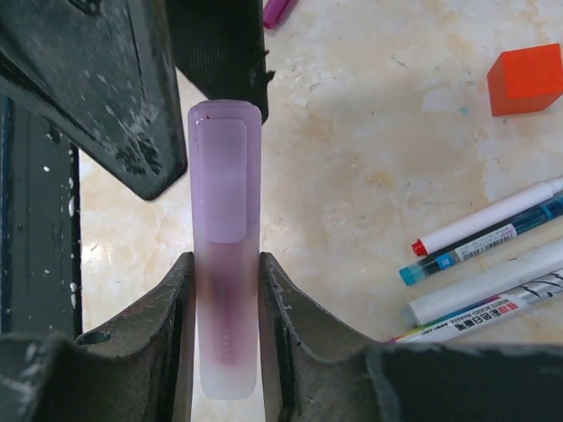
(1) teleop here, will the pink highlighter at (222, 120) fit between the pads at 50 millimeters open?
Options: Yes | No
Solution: Yes
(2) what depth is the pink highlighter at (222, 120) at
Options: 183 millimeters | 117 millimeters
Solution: 117 millimeters
